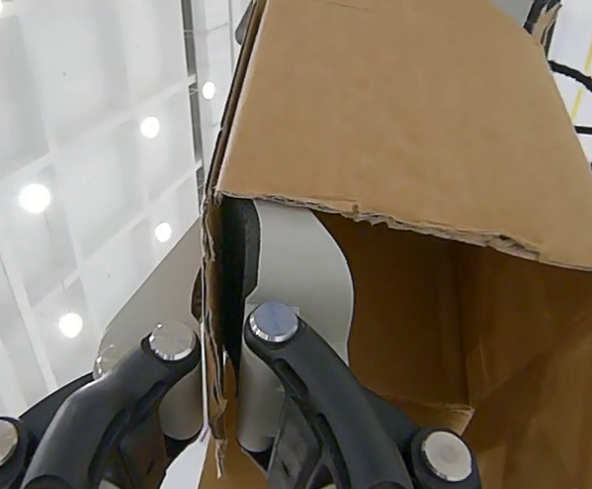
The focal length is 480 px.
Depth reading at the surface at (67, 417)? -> ~70 mm.
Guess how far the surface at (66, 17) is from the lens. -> ~3642 mm.
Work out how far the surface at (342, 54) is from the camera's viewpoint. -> ~116 mm.
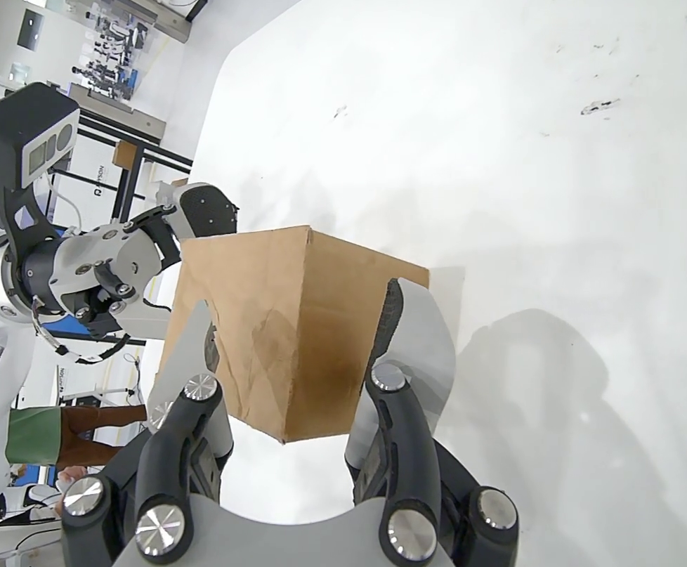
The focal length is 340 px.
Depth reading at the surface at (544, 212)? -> ~143 mm.
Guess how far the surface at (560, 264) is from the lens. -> ~135 mm.
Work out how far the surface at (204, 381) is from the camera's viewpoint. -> ~84 mm.
